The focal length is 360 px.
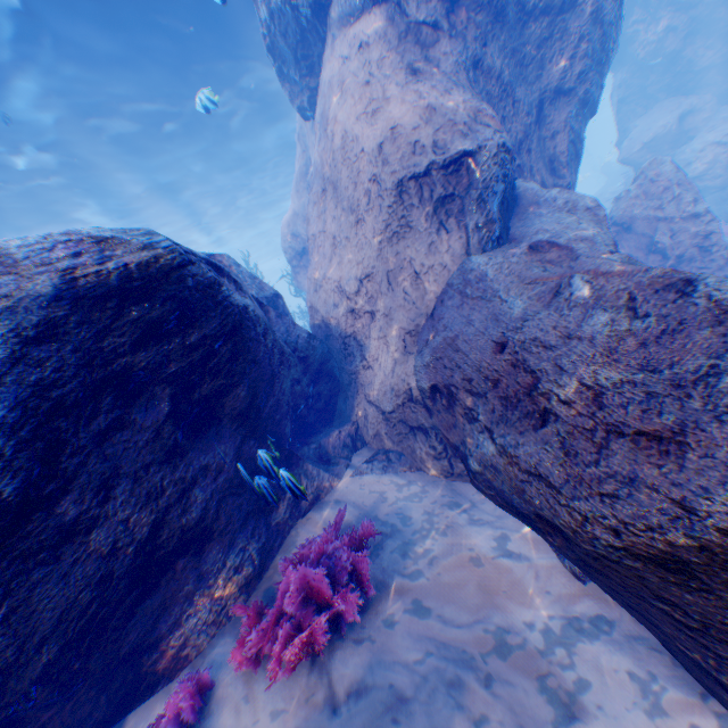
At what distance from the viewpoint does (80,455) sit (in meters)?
2.92

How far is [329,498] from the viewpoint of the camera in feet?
16.8

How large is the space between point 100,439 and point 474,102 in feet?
22.2

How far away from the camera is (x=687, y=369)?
7.90ft

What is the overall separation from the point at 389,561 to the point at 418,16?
335 inches

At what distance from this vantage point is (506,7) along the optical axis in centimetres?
680

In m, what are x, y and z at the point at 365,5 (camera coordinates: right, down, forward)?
(0.03, -6.50, 6.60)

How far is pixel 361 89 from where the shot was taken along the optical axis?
618 centimetres

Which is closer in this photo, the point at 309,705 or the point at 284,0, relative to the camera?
the point at 309,705

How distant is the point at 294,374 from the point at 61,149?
14.7 metres

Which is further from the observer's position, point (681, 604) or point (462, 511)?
point (462, 511)

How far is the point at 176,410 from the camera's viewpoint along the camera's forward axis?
3668mm

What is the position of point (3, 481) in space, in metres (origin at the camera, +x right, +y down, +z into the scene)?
(-2.46, 0.80, 2.49)

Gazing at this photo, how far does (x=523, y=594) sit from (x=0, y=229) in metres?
23.0

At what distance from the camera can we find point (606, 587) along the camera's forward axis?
9.83ft

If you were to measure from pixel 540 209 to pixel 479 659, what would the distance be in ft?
20.6

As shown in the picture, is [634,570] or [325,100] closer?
[634,570]

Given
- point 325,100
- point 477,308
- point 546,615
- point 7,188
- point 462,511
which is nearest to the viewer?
point 546,615

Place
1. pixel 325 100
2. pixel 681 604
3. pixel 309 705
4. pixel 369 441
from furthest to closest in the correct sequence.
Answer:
pixel 325 100 → pixel 369 441 → pixel 309 705 → pixel 681 604

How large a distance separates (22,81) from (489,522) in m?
15.6

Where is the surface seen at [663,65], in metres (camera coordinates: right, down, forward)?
(12.83, -12.79, 15.59)

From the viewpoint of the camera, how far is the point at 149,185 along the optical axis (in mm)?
18172

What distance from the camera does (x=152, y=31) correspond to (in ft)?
33.9
